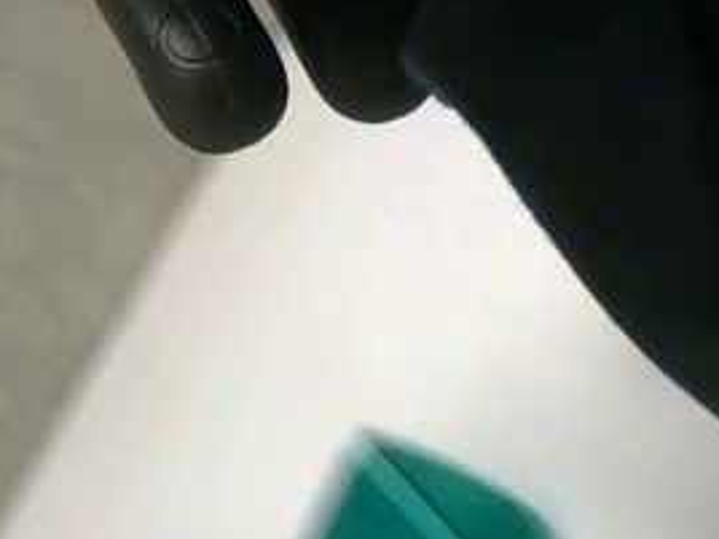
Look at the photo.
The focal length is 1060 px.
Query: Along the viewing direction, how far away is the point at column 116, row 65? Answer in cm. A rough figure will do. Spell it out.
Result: Seventy-four centimetres.
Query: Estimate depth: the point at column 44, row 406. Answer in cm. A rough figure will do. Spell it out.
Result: Seventy-six centimetres.
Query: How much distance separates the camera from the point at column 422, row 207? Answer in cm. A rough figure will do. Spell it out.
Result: Forty-eight centimetres.
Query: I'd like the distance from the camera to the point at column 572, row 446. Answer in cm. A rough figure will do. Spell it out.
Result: Thirty-four centimetres.
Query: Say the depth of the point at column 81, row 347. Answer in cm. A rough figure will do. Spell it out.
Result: Seventy-six centimetres.
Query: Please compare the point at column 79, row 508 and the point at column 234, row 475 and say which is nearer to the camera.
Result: The point at column 234, row 475.
